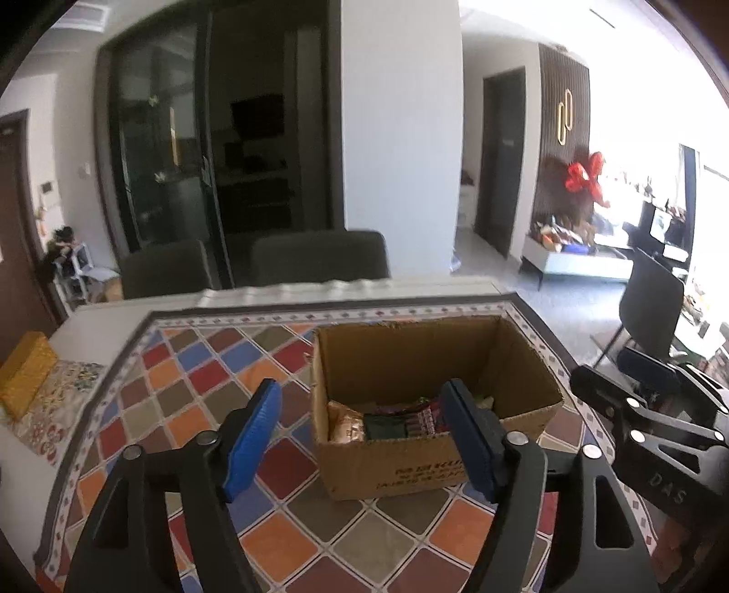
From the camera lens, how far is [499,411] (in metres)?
0.320

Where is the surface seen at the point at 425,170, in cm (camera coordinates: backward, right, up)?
(-123.7, 32.0, 68.9)

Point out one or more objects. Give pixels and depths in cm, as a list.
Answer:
- open cardboard box [411,351]: 32.9 cm

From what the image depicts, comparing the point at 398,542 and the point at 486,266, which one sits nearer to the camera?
the point at 398,542

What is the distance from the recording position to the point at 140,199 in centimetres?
124.4

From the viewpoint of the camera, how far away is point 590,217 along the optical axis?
1916mm

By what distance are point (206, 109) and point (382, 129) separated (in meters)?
0.939

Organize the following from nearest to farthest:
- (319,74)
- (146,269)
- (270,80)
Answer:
(146,269) → (319,74) → (270,80)

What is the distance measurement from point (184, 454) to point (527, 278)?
276.5 cm

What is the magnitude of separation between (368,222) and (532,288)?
1661 mm

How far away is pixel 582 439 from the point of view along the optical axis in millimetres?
293

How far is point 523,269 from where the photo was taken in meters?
2.359

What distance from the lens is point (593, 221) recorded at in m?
1.925

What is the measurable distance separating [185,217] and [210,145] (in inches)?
18.15

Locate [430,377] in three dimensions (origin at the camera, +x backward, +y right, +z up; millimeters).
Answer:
(-357, 92, -89)

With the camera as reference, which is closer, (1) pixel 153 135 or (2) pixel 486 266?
(1) pixel 153 135

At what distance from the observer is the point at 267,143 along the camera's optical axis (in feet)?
7.904

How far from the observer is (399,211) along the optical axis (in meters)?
1.347
